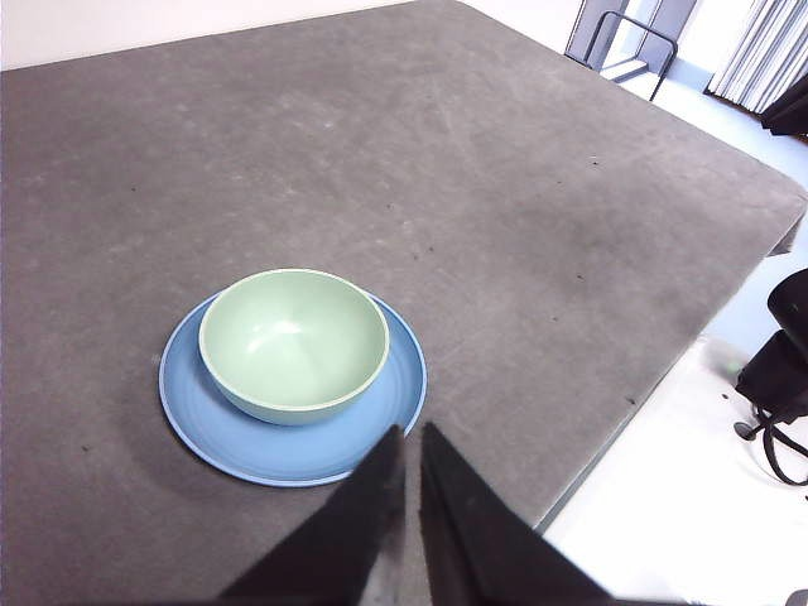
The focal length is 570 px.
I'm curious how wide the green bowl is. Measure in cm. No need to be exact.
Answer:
Around 14 cm, I'd say.
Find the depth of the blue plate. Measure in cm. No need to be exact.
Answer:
It's 41 cm away.
